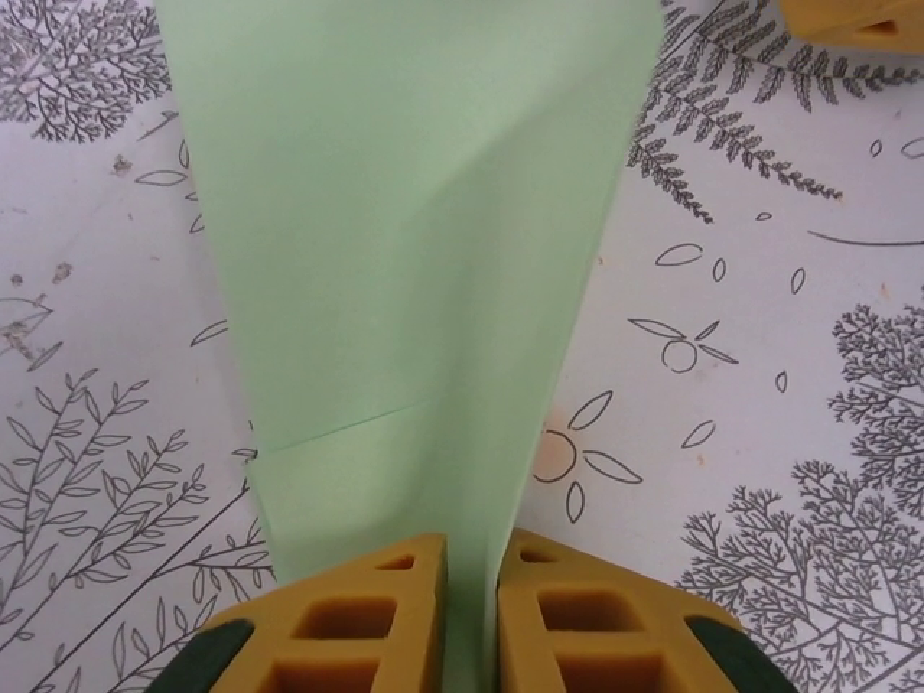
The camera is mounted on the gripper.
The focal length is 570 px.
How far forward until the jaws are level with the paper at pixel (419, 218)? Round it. 4 centimeters
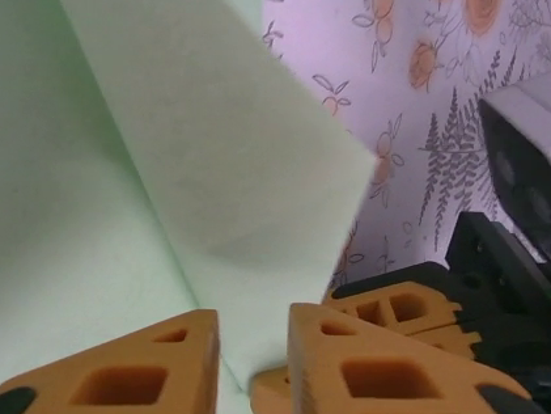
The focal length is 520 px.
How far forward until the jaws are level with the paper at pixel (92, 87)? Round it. 3 centimeters
